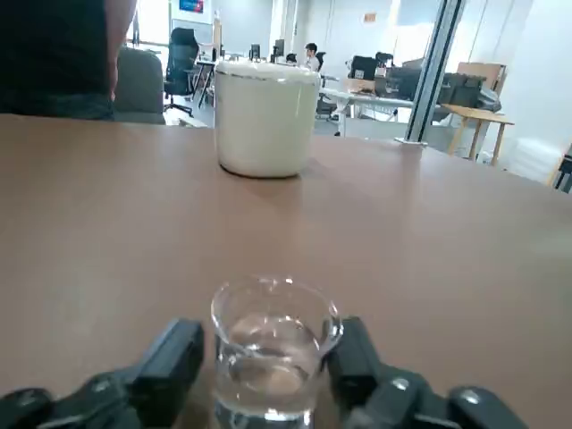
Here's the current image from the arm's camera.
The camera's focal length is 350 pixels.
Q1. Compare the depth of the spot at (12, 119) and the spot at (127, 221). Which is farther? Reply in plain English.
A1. Farther: the spot at (12, 119)

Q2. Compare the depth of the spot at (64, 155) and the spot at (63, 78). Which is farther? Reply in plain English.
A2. Farther: the spot at (63, 78)

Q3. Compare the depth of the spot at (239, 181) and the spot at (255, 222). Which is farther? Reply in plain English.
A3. Farther: the spot at (239, 181)

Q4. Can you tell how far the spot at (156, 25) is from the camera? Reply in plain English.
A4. Maybe 538.7 centimeters.

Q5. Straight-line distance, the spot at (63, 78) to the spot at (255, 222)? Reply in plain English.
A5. I get 71.0 centimeters.

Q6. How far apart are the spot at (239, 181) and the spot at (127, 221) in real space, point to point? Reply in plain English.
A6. ~16.0 centimeters

